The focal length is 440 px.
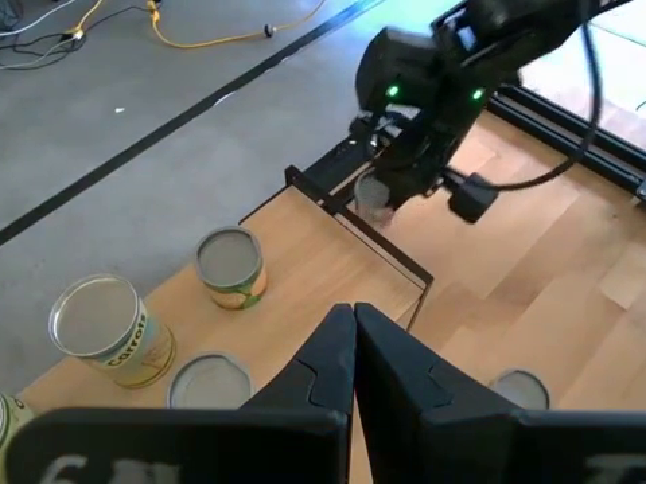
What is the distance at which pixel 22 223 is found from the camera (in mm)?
1719

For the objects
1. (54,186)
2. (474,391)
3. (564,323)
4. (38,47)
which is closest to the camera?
(474,391)

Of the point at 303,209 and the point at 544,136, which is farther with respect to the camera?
the point at 544,136

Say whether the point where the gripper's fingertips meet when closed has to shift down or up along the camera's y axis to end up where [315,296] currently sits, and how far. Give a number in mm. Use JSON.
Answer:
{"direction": "down", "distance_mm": 36}

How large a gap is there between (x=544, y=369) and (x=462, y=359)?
3.98 inches

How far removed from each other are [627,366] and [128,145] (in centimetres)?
197.2

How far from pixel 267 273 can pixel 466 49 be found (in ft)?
0.926

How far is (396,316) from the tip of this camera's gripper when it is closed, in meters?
0.335

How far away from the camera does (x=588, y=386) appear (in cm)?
53.9

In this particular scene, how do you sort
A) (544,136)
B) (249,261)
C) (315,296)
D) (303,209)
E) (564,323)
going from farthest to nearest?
(544,136) > (564,323) > (303,209) > (315,296) > (249,261)

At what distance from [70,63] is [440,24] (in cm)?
247.5

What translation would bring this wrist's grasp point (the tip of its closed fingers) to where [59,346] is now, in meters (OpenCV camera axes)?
(-0.206, 0.059, 0.211)

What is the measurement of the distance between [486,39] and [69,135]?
2.113 meters

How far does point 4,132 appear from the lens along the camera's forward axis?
6.576 feet

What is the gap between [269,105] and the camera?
2.077 m

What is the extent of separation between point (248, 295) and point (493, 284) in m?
0.365

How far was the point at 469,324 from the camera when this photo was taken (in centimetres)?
58.2

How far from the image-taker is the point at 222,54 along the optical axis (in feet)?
7.515

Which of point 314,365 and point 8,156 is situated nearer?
point 314,365

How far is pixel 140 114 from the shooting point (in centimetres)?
205.1

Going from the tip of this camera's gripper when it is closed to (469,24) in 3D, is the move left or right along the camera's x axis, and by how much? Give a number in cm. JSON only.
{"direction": "right", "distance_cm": 12.6}

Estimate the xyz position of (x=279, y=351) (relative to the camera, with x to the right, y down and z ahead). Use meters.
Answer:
(-0.042, 0.105, 0.415)

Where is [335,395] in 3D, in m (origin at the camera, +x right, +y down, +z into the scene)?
(0.002, 0.022, 0.062)

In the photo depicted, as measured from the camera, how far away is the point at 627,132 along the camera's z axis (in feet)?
2.450

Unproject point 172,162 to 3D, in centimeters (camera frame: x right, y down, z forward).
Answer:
(-66.0, -35.1, 189.0)

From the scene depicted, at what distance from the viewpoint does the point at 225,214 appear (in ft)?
5.688
